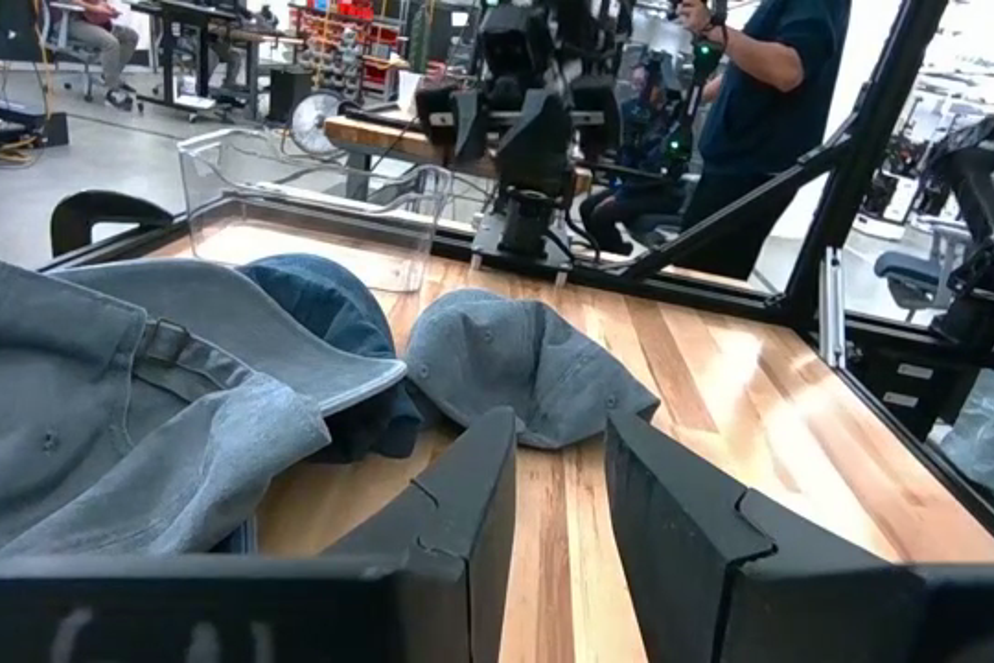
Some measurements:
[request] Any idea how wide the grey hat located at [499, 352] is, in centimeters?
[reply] 8.9 centimeters
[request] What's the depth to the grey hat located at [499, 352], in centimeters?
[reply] 42.4 centimeters
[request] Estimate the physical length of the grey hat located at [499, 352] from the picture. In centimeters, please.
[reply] 17.8 centimeters
